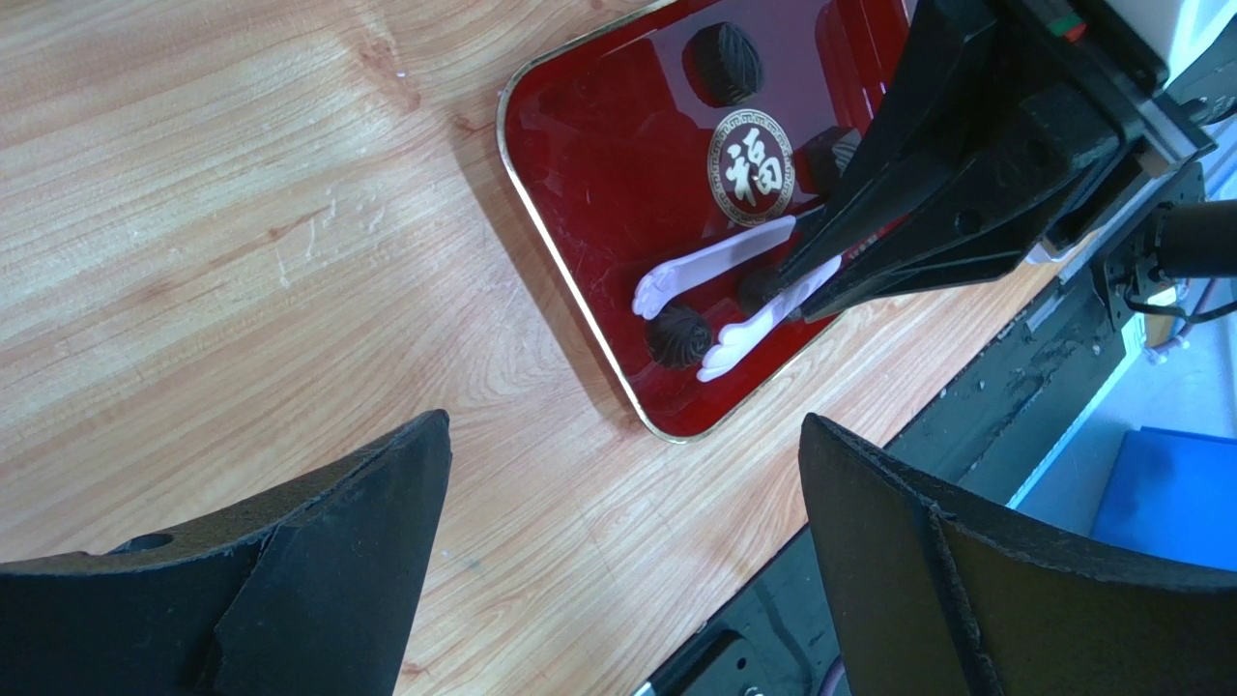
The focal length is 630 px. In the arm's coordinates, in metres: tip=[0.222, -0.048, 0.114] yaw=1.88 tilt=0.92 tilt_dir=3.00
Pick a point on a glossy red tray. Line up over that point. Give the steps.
Glossy red tray: at (607, 124)
Spot straight below the gripper: (483, 382)
Error right in the picture ≈ 0.051 m
Error up in the picture ≈ 0.106 m
Picture right, in the arm's axes = (cos(yaw), sin(yaw)) = (cos(1.88), sin(1.88)) = (-0.304, 0.953)
Picture up, in the arm's axes = (-sin(yaw), cos(yaw)) = (-0.953, -0.304)
Move = error right * picture right + error up * picture up = 0.051 * (-0.304, 0.953) + 0.106 * (-0.953, -0.304) = (-0.117, 0.016) m
Target = tip + move = (0.222, -0.048) + (-0.117, 0.016) = (0.105, -0.032) m
Length of the move = sqrt((-0.117)^2 + 0.016^2) = 0.118 m
Lined up before the move (within 0.02 m)? 0.118 >= 0.02, so no
